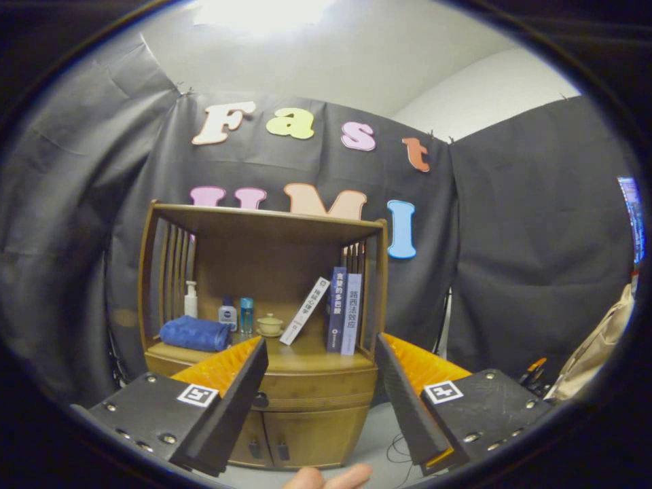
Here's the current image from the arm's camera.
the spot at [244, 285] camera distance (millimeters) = 728
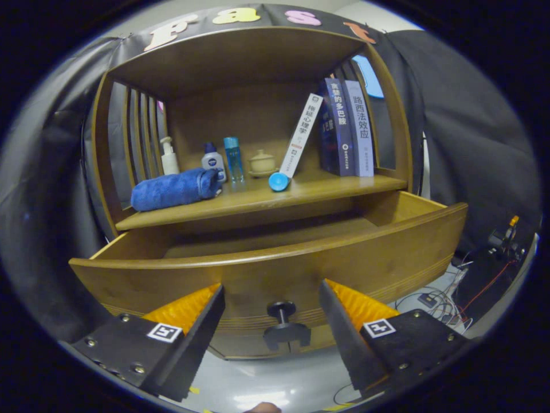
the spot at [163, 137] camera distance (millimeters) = 469
